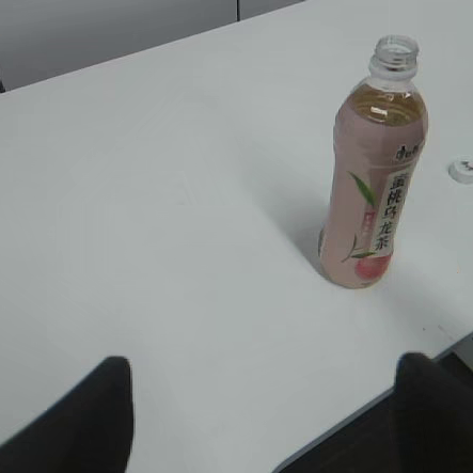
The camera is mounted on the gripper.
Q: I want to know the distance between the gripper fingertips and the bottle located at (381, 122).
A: 250mm
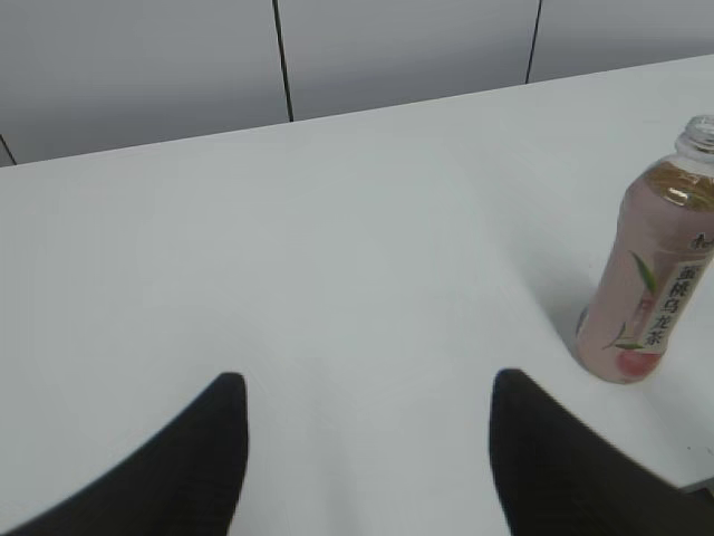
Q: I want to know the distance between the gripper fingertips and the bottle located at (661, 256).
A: 286mm
